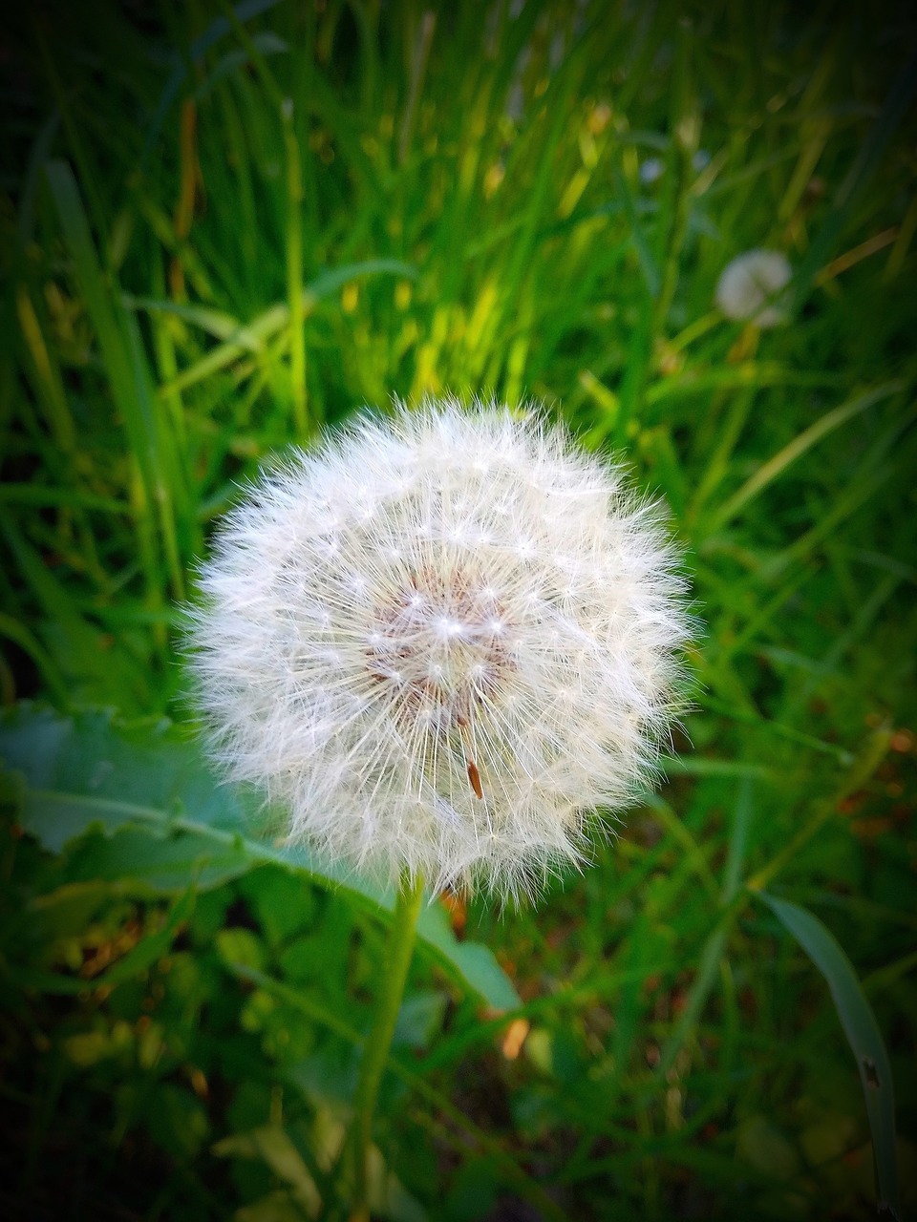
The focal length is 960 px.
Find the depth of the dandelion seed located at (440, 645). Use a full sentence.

Seen from the camera, the dandelion seed located at (440, 645) lies at a depth of 8.3 cm.

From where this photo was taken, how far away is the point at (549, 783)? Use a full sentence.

The camera is separated from the point at (549, 783) by 8.4 cm.

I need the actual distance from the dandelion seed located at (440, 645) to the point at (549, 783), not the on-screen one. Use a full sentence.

The segment joining the dandelion seed located at (440, 645) and the point at (549, 783) has a length of 1.5 cm.

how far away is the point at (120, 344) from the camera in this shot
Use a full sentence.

The point at (120, 344) appears at a camera distance of 11.3 cm.

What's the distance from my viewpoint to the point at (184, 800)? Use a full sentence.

Seen from the camera, the point at (184, 800) lies at a depth of 10.3 cm.

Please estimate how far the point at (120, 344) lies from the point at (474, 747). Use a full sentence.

The Euclidean distance from the point at (120, 344) to the point at (474, 747) measures 6.7 cm.

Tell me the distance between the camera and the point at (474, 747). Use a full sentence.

From the viewpoint of this photo, the point at (474, 747) is 8.1 cm away.

